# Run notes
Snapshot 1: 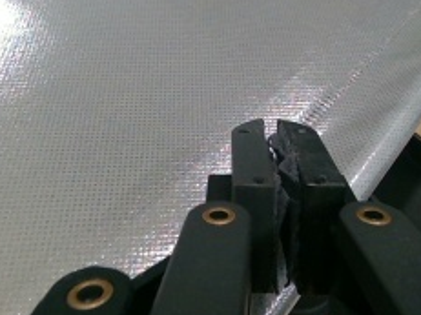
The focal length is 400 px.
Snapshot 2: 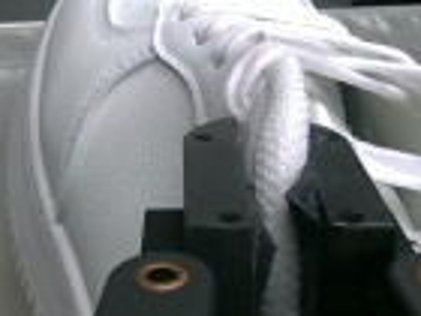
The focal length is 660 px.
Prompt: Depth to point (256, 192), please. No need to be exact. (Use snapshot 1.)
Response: approx. 8 cm

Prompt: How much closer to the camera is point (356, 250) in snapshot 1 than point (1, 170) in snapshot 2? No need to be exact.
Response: 17 cm

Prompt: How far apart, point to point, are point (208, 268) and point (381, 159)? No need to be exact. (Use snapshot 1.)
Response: approx. 6 cm

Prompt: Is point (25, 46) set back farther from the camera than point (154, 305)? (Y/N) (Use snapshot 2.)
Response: Y

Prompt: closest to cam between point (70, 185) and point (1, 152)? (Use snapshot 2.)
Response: point (70, 185)

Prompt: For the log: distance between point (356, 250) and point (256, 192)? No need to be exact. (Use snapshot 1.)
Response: approx. 2 cm

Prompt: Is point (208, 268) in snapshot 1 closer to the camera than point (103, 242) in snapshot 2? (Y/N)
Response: Y

